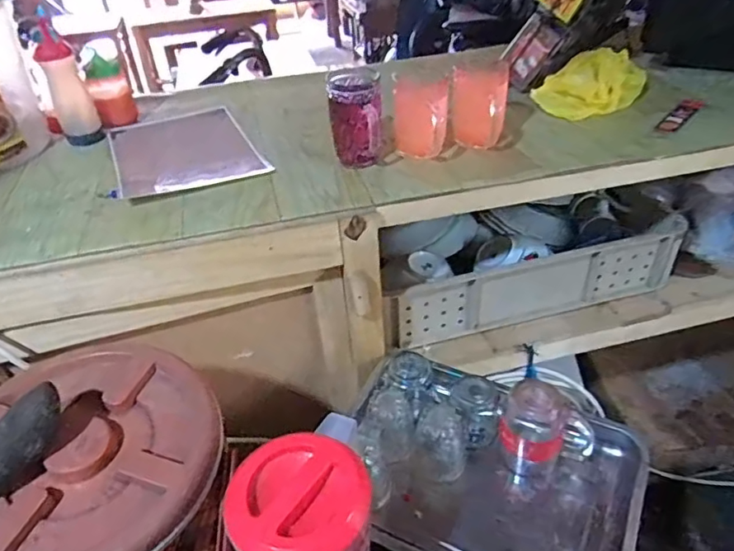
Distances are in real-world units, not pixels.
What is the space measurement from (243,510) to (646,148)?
2.299 ft

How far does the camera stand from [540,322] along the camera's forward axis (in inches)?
38.28

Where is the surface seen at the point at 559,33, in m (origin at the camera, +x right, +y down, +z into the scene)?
(0.309, -0.388, 0.890)

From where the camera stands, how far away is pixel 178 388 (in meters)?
0.616

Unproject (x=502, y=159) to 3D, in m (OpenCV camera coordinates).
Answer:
(0.197, -0.169, 0.809)

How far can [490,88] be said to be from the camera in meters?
0.783

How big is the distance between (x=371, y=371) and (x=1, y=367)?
50.5 centimetres

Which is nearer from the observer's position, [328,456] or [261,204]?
[328,456]

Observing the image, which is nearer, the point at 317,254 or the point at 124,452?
the point at 124,452

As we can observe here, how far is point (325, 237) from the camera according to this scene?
71.9cm

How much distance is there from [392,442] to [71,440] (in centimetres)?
39.0

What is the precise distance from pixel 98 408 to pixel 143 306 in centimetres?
16.3

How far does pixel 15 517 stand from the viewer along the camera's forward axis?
1.679 ft

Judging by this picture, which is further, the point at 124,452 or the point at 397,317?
the point at 397,317

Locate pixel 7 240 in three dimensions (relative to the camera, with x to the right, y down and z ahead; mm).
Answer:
(-455, -44, 701)

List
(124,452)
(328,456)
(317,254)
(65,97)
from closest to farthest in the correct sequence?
1. (328,456)
2. (124,452)
3. (317,254)
4. (65,97)

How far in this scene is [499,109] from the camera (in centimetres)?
77.8

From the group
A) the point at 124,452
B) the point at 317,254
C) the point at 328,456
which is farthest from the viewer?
the point at 317,254

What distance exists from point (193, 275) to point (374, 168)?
292 millimetres

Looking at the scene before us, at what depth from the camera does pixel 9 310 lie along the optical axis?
67.8 centimetres

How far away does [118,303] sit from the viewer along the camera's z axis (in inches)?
27.93

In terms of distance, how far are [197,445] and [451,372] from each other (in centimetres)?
39.9

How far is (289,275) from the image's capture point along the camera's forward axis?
2.443ft
